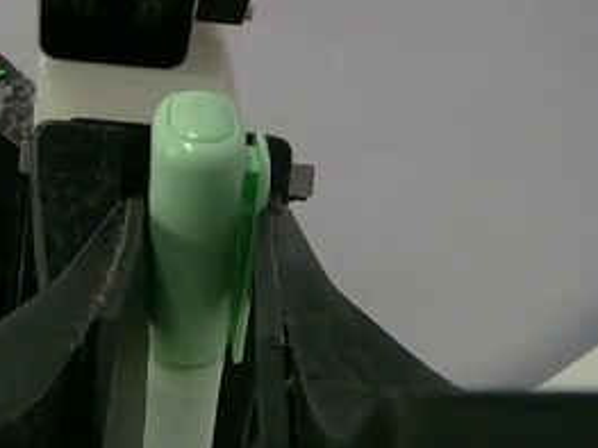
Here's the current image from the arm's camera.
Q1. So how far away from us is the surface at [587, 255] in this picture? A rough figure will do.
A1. Estimated at 74 centimetres.

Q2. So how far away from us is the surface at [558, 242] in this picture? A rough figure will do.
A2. Estimated at 74 centimetres.

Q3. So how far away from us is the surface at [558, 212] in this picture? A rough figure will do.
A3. Estimated at 73 centimetres.

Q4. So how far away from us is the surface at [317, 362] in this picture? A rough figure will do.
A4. Estimated at 9 centimetres.

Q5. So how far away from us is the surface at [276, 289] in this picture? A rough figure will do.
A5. Estimated at 11 centimetres.

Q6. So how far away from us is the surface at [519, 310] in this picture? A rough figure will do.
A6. Estimated at 75 centimetres.

